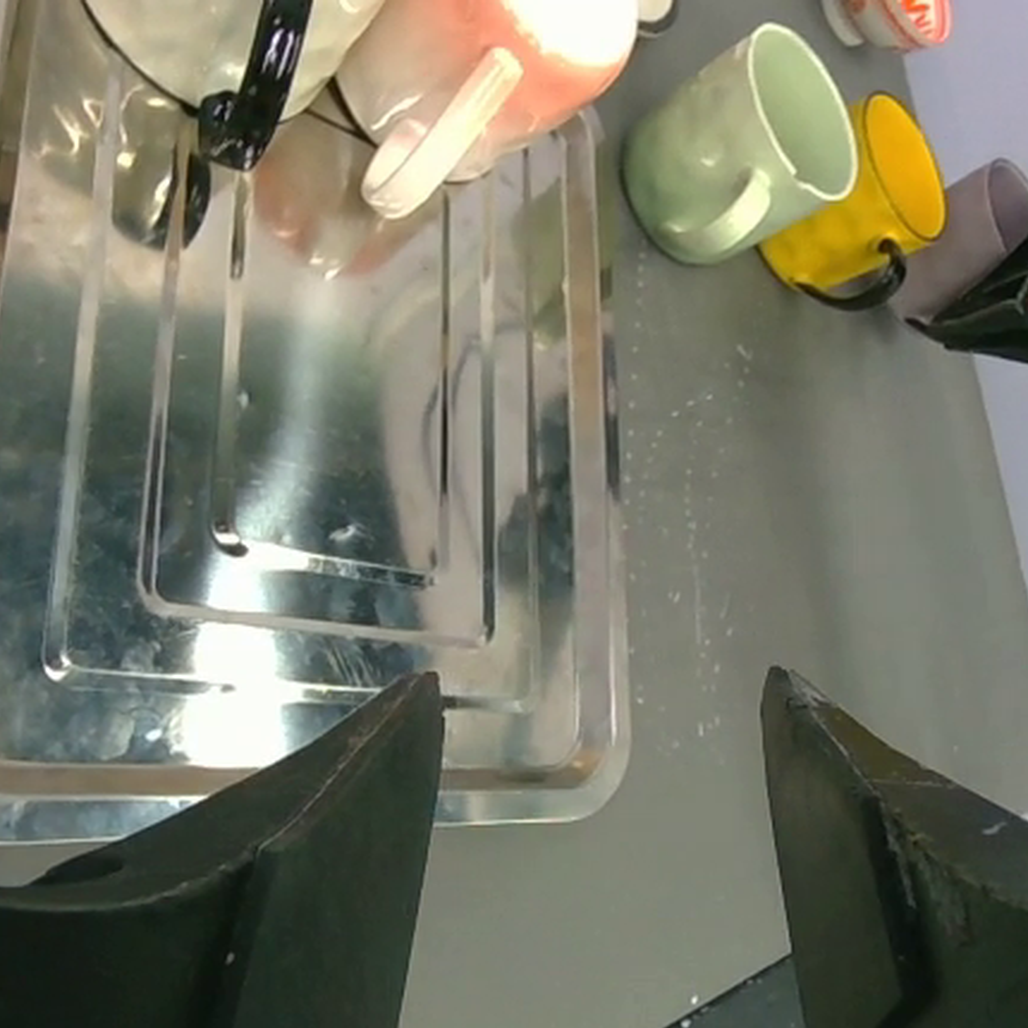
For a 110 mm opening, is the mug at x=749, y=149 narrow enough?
Yes
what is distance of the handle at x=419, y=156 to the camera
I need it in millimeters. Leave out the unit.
325
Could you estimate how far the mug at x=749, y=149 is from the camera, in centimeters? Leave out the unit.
42.0
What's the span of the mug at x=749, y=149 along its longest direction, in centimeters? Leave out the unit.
11.9
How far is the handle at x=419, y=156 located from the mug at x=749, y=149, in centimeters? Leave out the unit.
16.8
